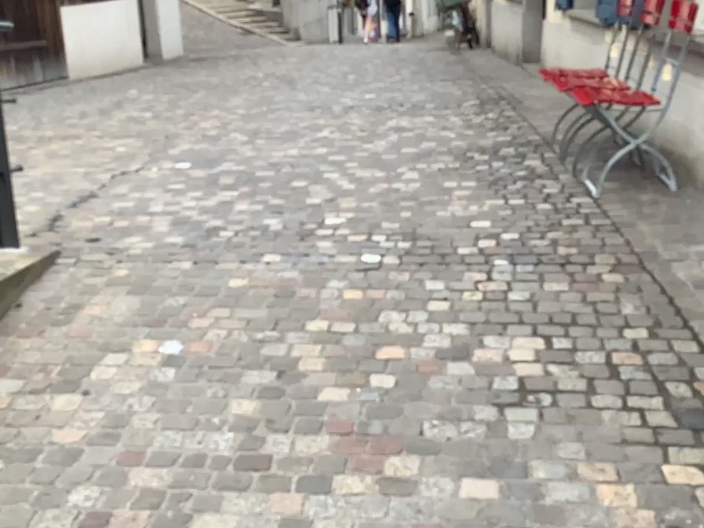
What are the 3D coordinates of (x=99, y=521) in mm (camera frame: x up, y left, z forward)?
(-639, 624, 2428)

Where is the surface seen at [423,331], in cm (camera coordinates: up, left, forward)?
(-24, -25, 349)

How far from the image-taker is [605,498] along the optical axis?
249 cm

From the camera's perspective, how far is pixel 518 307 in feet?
12.0

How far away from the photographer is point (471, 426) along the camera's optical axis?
2845mm

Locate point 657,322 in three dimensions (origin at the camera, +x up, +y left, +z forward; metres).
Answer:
(-0.20, -1.05, 3.49)

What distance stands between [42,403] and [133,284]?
41.0 inches

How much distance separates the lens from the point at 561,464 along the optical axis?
104 inches

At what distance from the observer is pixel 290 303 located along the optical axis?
378 centimetres

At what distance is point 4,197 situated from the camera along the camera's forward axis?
4.23 m

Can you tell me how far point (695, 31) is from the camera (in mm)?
4766

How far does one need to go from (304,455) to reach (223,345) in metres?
0.80

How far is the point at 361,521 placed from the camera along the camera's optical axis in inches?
95.2

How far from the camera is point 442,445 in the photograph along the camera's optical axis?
275cm
